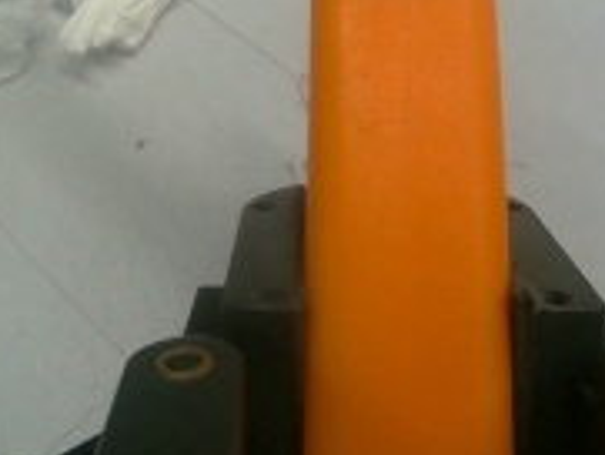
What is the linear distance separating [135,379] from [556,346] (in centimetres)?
4.3

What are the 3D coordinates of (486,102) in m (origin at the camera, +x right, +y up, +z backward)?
(0.021, 0.015, -0.083)

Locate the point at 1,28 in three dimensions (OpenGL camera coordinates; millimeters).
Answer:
(-94, 62, -226)

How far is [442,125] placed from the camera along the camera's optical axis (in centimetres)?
8.3

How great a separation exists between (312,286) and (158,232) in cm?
12.9

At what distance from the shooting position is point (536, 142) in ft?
0.683

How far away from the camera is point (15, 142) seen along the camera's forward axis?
0.725 feet

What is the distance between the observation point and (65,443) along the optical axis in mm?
182

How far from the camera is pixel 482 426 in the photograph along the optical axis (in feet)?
0.249

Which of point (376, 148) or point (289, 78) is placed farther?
point (289, 78)

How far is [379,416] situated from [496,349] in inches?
0.57

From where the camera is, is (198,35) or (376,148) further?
(198,35)

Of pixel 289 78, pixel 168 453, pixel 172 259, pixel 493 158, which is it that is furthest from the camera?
pixel 289 78

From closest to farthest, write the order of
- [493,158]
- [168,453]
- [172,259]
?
1. [168,453]
2. [493,158]
3. [172,259]

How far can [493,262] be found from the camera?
3.14 inches

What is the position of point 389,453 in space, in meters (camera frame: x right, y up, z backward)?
(0.009, -0.023, -0.076)

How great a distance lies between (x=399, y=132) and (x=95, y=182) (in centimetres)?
14.8

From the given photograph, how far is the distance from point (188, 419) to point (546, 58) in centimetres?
19.1

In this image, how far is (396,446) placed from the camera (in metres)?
0.076

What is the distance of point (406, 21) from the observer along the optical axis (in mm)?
86

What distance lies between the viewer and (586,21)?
0.225 m
